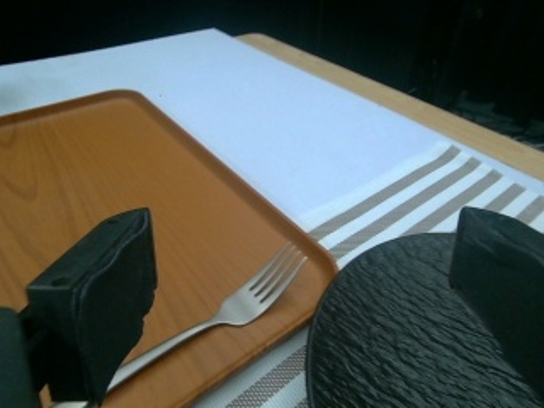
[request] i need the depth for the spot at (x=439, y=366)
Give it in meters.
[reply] Maybe 0.200 meters.
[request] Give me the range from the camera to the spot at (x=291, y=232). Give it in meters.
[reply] The depth is 0.276 meters.
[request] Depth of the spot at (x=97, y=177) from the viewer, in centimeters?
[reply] The spot at (x=97, y=177) sits about 33.3 centimeters away.
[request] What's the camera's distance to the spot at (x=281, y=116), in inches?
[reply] Approximately 17.2 inches.
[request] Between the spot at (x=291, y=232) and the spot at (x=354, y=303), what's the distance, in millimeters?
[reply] About 77 millimeters apart.
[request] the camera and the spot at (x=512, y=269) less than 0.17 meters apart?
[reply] yes
